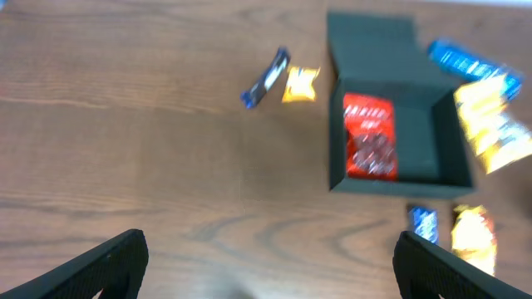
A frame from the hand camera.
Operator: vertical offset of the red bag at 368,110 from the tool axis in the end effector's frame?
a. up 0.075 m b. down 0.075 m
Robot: b
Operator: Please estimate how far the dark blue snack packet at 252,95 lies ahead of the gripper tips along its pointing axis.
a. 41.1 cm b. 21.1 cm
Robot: a
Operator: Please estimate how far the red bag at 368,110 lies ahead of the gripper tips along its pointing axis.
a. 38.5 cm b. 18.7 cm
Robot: a
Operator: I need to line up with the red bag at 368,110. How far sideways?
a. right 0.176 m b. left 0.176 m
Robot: a
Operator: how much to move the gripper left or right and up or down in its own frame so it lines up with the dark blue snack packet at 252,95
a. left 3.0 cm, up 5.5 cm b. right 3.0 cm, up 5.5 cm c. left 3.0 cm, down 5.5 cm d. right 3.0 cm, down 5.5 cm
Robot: c
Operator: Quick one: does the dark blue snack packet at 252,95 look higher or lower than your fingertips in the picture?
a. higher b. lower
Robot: a
